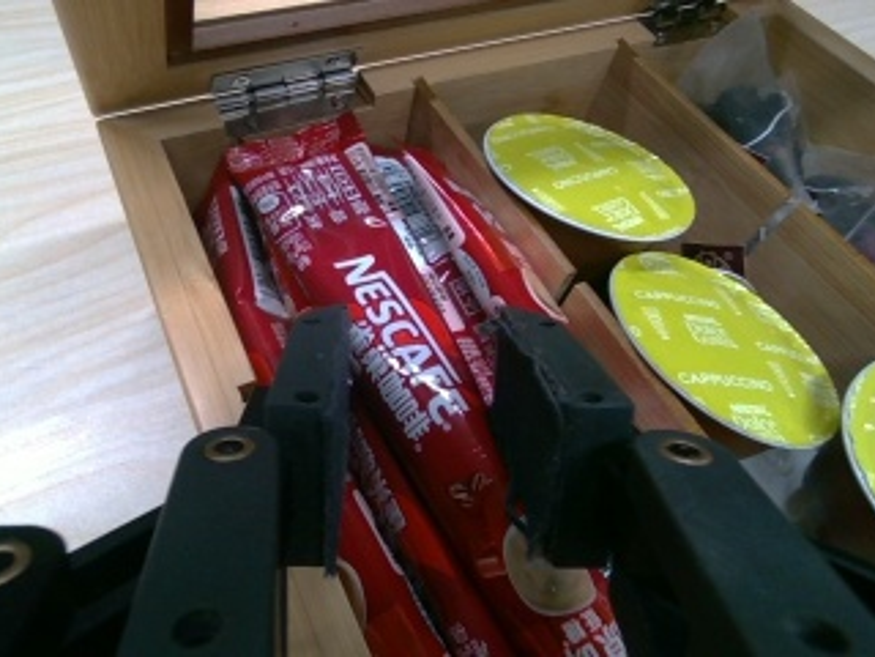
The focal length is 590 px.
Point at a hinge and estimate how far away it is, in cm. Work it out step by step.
Location: (272, 97)
Endpoints: (218, 108), (358, 80)
Apparent size = sqrt((358 - 218)**2 + (108 - 80)**2) = 143 px
Real size ~ 3.6 cm
Depth = focal length * real size / apparent size = 590 * 3.6 / 143 = 14.9 cm
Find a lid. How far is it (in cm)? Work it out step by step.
Location: (725, 351)
Endpoints: (631, 255), (819, 443)
Apparent size = sqrt((819 - 631)**2 + (443 - 255)**2) = 266 px
Real size ~ 5.1 cm
Depth = focal length * real size / apparent size = 590 * 5.1 / 266 = 11.3 cm
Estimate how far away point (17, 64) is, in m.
0.260
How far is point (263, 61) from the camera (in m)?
0.138
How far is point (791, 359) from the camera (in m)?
0.125
